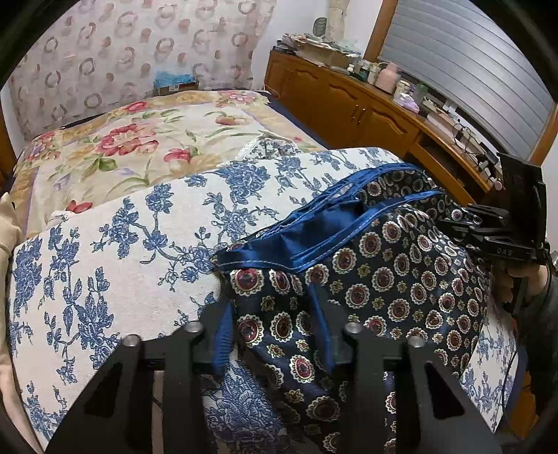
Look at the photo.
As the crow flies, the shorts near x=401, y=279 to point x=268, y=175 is 6 inches.
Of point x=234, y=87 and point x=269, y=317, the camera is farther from point x=234, y=87.
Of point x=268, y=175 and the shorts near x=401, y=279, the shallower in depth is the shorts near x=401, y=279.
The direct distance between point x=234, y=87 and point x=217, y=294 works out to 74 inches.
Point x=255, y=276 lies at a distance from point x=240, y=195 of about 3 inches.
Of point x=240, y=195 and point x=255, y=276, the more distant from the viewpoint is point x=240, y=195.
